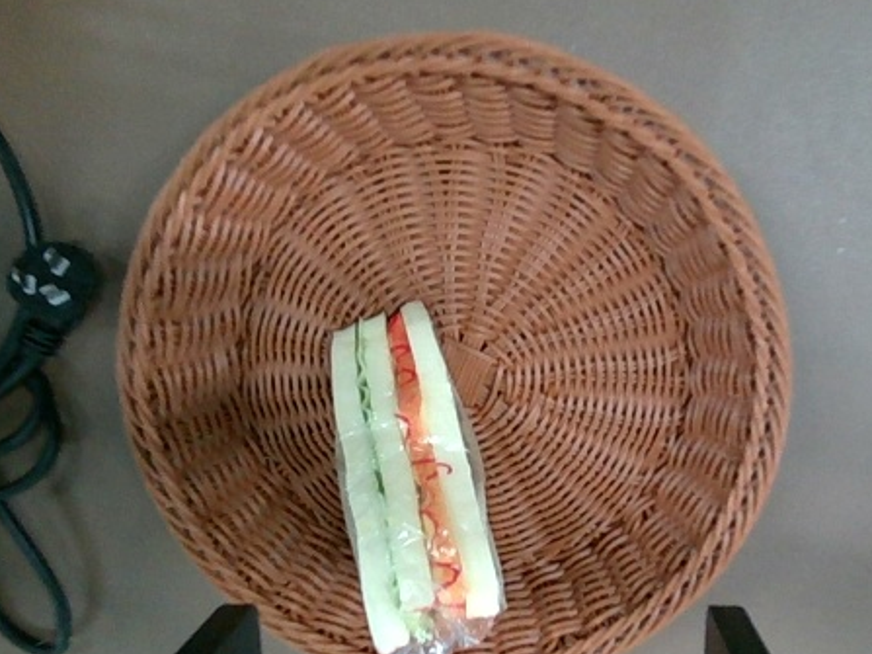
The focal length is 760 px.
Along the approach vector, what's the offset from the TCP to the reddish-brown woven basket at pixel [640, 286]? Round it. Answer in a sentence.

The axial distance from the jaws to the reddish-brown woven basket is 21 centimetres.

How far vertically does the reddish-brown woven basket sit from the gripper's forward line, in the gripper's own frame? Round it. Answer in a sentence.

In the wrist camera image, the vertical offset of the reddish-brown woven basket from the gripper's pointing line is 6 centimetres up.

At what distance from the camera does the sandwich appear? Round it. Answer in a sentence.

From where the picture was taken, the sandwich is about 30 centimetres away.

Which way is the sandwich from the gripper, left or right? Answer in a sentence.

For alignment with the sandwich, the direction of travel is left.

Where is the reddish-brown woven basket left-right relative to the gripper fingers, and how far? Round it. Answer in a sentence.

Relative to the jaws, the side-to-side position of the reddish-brown woven basket is 6 centimetres to the right.

